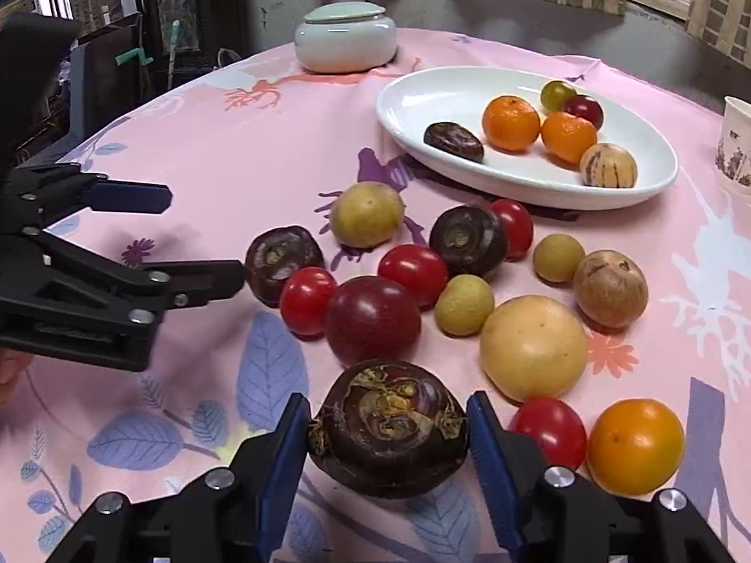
A grasp on the dark fruit @ (387, 432) requires a jaw opening of about 0.045 m.
